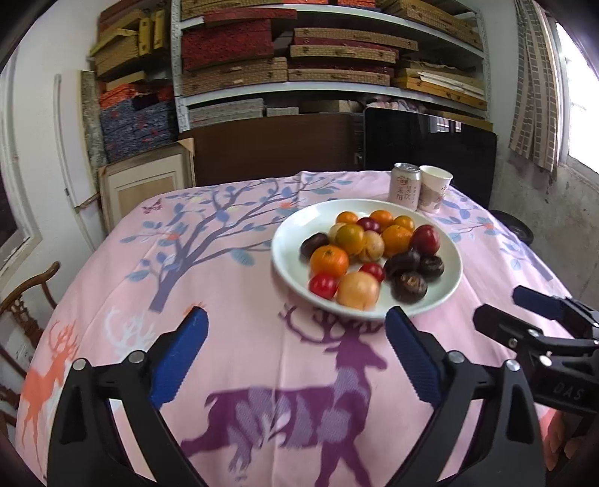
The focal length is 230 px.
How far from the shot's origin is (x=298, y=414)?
0.499 feet

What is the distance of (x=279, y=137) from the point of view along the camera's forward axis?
104.1 cm

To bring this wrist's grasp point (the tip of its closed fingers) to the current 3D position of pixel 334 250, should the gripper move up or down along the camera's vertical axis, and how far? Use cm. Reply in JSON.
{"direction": "up", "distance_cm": 3.1}

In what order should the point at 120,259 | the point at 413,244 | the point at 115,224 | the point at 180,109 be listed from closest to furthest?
1. the point at 413,244
2. the point at 120,259
3. the point at 180,109
4. the point at 115,224

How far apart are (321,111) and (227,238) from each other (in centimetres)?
104.2

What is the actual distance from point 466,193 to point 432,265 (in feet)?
4.241

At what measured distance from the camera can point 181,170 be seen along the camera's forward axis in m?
1.015

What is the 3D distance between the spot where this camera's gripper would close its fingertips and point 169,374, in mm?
80

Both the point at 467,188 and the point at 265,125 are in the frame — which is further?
the point at 467,188

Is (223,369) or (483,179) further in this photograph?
(483,179)

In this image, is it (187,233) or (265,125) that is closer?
(187,233)

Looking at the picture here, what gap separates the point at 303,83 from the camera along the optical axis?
0.924 meters

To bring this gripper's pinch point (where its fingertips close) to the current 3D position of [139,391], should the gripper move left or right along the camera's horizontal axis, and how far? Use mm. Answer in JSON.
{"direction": "left", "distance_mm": 49}

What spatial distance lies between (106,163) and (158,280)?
1.389 metres

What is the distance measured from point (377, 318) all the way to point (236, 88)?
3.804 feet

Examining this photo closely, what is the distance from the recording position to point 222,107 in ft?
3.221

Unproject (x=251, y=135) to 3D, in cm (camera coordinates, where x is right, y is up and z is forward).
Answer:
(-21.7, 54.7, 102.7)

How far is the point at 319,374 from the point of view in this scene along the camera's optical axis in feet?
0.598

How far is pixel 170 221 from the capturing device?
433 millimetres

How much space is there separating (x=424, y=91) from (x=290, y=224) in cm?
119.9

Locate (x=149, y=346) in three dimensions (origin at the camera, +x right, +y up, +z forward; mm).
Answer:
(-162, -111, 201)

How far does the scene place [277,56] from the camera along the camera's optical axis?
0.851 m

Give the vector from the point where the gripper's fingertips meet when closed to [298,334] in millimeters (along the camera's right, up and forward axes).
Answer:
(3, -53, 89)

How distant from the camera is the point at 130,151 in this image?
1039 mm

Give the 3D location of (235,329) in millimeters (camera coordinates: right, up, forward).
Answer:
(-63, -87, 225)

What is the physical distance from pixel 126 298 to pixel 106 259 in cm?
13.8

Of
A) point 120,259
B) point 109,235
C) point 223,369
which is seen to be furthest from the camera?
point 109,235
